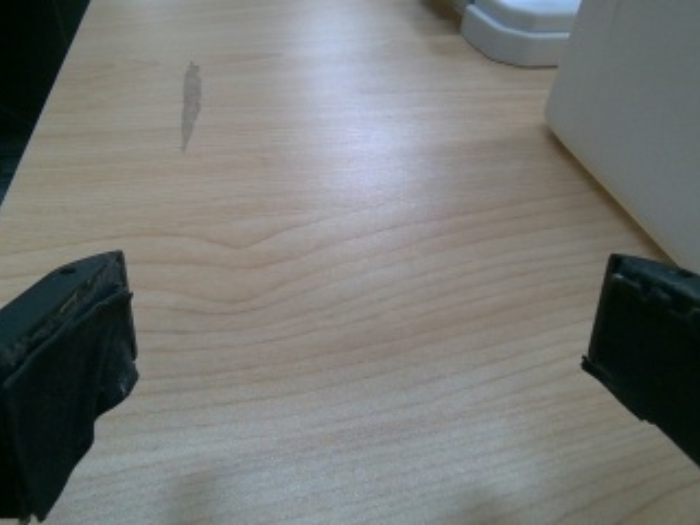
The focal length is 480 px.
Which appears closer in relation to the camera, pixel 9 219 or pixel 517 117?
pixel 9 219

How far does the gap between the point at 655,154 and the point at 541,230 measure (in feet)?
0.144

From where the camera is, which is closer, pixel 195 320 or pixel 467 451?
pixel 467 451

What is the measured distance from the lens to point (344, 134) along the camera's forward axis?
0.218m

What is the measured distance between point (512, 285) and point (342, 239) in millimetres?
59

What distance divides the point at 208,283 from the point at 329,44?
0.655 ft

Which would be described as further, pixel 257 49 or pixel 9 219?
pixel 257 49

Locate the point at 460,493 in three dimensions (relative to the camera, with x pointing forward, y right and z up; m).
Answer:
(0.111, 0.025, -0.053)

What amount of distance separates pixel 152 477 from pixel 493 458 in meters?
0.082

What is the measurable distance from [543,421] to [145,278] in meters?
0.123

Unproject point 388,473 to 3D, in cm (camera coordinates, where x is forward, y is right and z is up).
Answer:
(11.3, 0.9, -5.0)

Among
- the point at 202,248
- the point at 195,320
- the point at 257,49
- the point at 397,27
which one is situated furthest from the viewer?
the point at 397,27

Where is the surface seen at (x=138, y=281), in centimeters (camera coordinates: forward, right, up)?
(14.8, -6.8, -0.6)

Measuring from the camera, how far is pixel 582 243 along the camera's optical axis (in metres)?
0.176

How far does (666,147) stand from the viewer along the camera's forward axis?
0.166m

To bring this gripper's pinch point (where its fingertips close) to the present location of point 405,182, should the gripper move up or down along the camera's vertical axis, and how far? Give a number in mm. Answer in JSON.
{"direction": "up", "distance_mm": 40}

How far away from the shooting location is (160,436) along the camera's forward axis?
0.374ft

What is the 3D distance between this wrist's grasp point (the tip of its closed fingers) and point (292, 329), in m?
0.034

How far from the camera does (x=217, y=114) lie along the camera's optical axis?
22.3 cm

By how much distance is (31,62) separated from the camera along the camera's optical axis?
1027 millimetres

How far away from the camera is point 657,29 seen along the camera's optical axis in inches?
6.47

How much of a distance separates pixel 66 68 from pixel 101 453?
228mm

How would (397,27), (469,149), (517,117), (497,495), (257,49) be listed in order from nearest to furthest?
1. (497,495)
2. (469,149)
3. (517,117)
4. (257,49)
5. (397,27)

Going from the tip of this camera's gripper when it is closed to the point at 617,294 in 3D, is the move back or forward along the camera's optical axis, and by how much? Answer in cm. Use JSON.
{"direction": "back", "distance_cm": 3.1}

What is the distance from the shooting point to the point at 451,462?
0.381ft

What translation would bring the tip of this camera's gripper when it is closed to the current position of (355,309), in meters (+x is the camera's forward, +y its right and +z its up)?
(0.033, 0.001, -0.007)

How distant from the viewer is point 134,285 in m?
0.147
